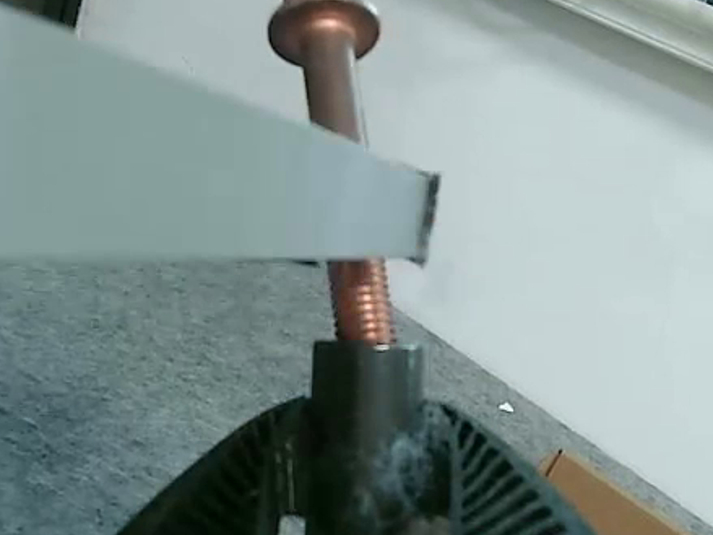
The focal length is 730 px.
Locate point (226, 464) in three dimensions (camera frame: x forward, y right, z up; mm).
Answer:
(107, -19, -28)

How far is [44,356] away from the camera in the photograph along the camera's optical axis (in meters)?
0.358

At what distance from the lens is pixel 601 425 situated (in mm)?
482

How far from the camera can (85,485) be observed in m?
0.296

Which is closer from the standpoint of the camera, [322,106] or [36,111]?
[36,111]

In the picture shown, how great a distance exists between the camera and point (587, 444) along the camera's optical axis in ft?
1.583

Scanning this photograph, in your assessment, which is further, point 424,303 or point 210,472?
point 424,303

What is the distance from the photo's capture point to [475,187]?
1.692ft

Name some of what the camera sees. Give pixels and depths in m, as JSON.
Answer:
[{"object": "black sleeve", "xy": [359, 381], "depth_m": 0.115}]

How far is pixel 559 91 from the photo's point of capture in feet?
1.554

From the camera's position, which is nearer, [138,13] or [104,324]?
[104,324]

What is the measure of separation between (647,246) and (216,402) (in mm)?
278

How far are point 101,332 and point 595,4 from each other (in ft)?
1.110

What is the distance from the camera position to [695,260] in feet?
1.433

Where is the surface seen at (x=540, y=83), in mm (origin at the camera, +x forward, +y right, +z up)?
(480, 122, 122)

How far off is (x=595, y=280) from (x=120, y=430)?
304mm

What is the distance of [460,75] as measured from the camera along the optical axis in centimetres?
51.3

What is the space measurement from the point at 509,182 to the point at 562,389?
5.80 inches
